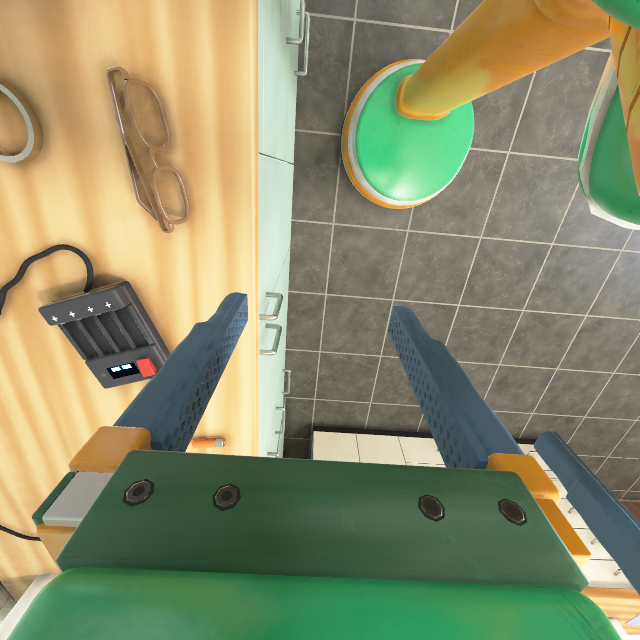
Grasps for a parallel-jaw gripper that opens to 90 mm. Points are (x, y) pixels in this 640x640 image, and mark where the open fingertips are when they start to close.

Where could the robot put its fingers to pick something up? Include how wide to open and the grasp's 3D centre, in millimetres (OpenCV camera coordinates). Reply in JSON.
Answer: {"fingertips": [[123, 161], [183, 158]], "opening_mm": 59, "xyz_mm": [-165, -159, 292]}

